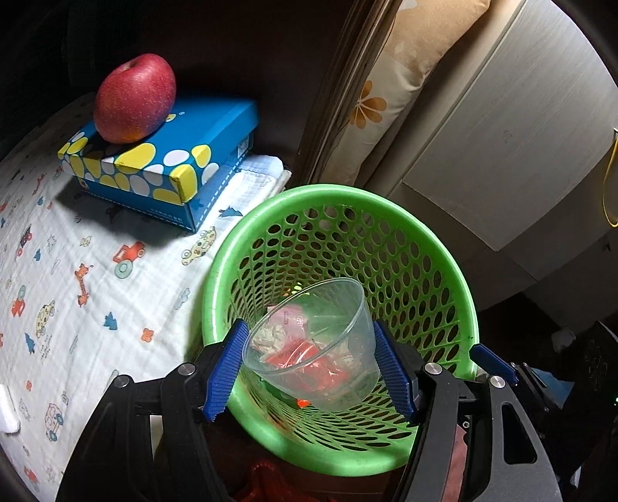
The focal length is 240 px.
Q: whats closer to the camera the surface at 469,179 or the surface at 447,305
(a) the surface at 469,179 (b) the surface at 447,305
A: b
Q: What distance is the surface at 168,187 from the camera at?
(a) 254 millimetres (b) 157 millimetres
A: b
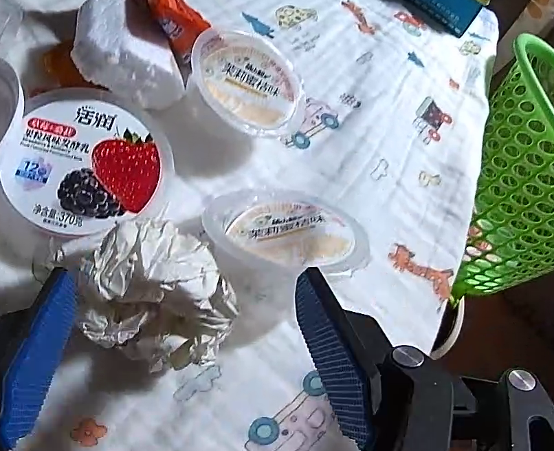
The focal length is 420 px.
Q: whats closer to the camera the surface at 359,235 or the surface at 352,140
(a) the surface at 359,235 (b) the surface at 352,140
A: a
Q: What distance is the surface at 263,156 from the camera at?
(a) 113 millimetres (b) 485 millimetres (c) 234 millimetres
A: c
